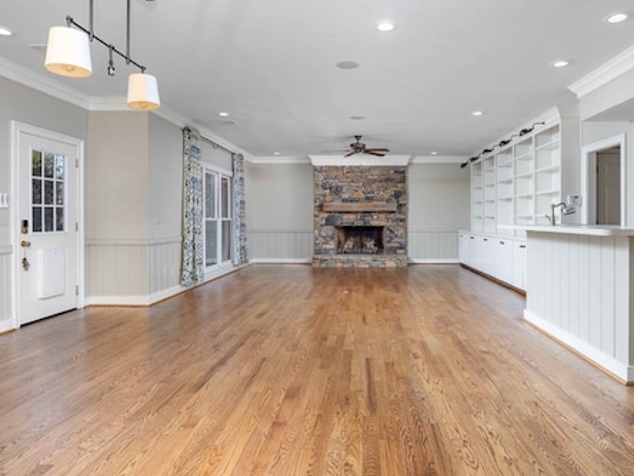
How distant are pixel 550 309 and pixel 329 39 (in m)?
3.05

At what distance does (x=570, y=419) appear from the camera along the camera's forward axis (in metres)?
2.29

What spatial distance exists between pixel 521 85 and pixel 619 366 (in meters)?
3.00

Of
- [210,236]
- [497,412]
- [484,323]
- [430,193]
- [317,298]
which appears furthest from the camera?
[430,193]

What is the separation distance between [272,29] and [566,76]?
2.98 meters

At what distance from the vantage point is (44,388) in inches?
117

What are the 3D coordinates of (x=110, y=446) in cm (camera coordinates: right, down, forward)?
(-96, 97, 220)

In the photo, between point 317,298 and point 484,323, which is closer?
point 484,323

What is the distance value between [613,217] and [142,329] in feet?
18.8

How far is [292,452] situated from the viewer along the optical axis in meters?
2.08

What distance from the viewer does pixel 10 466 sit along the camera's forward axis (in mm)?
2067

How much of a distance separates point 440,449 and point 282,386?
1.14 m

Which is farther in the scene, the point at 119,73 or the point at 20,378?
the point at 119,73

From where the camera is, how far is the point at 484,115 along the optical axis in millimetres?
5852

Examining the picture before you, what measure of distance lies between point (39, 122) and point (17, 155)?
18.6 inches

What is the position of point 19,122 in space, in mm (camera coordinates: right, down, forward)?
(-2884, -1139, 4515)

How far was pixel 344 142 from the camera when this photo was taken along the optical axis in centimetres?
814

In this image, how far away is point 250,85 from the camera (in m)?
4.71

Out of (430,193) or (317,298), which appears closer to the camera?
(317,298)

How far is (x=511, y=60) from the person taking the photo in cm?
380

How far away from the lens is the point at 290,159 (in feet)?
33.8

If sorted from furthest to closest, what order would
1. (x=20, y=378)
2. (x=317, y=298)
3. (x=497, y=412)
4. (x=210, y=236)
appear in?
(x=210, y=236) → (x=317, y=298) → (x=20, y=378) → (x=497, y=412)

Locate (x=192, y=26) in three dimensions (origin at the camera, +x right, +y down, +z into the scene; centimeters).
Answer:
(-92, -157, 329)
